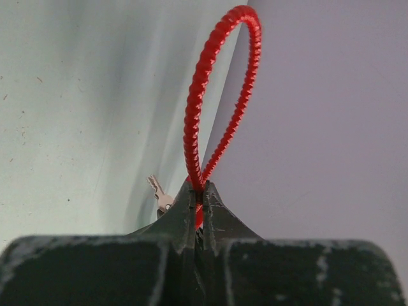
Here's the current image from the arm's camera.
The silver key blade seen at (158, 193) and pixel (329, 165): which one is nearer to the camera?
the silver key blade seen at (158, 193)
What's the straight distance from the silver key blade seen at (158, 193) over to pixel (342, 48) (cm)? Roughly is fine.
approximately 60 centimetres
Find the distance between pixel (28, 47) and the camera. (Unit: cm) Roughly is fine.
approximately 25 centimetres
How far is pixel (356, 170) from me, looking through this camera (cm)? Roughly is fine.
approximately 71 centimetres
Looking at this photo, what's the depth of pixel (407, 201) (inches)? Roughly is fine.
approximately 26 inches
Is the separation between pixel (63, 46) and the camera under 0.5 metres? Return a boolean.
true
